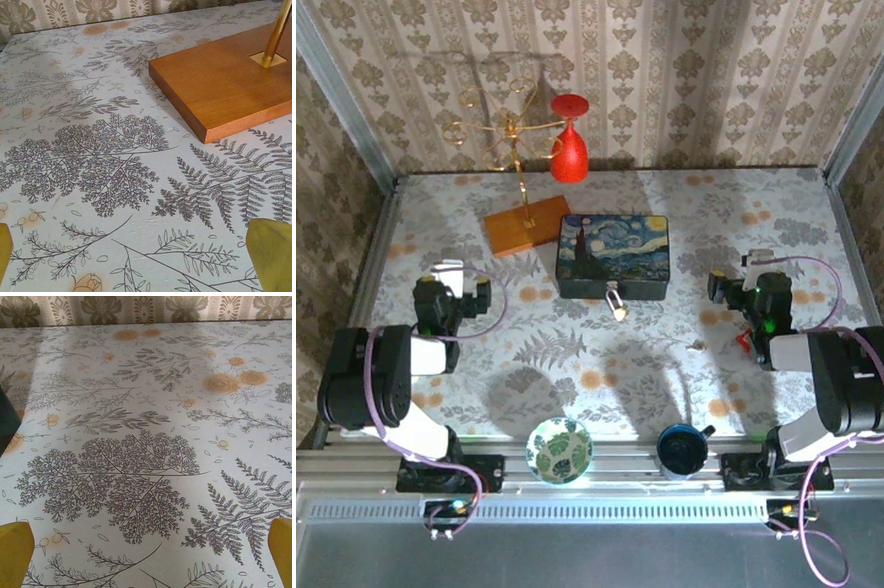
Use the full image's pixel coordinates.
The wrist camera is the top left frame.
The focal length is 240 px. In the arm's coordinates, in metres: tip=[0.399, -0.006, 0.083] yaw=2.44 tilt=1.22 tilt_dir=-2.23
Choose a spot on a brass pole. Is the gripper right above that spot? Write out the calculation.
Brass pole: pixel (276, 30)
Where the gripper would land: (142, 278)
Error right in the picture ≈ 0.137 m
Error up in the picture ≈ 0.183 m
Picture right, in the arm's axes = (cos(yaw), sin(yaw)) = (cos(2.44), sin(2.44)) = (-0.764, 0.645)
Picture up, in the arm's axes = (-sin(yaw), cos(yaw)) = (-0.645, -0.764)
Move = error right × picture right + error up × picture up = 0.137 × (-0.764, 0.645) + 0.183 × (-0.645, -0.764) = (-0.223, -0.051) m
Goal = tip + move = (0.399, -0.006) + (-0.223, -0.051) = (0.176, -0.057) m
Distance to move = √((-0.223)² + (-0.051)²) = 0.229 m
Lined up (within 0.02 m)? 0.229 ≥ 0.02, so no
